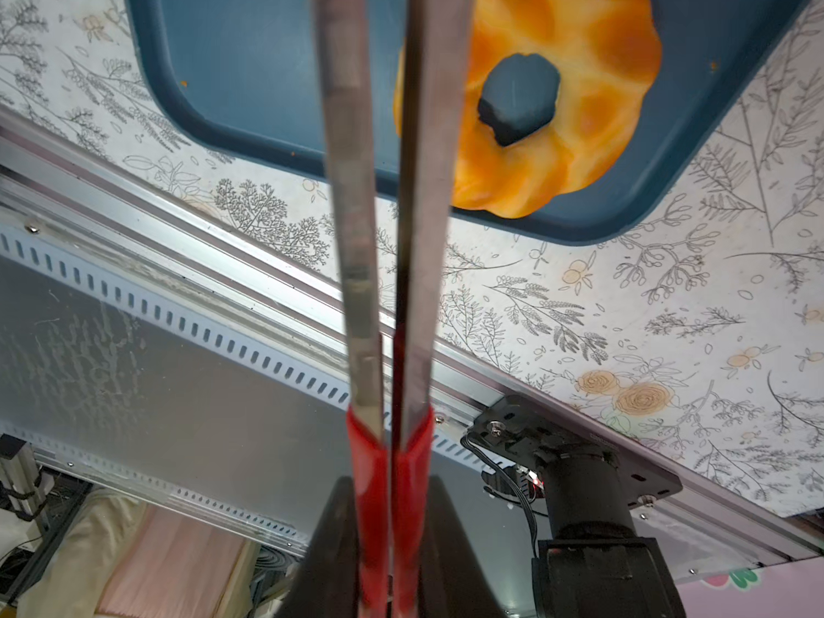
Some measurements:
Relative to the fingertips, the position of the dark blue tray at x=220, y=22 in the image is higher.
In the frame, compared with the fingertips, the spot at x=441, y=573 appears lower.
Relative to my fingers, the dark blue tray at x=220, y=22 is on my left.
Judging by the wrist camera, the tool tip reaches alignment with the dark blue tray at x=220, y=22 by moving up.
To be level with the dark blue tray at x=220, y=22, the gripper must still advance 6 inches.
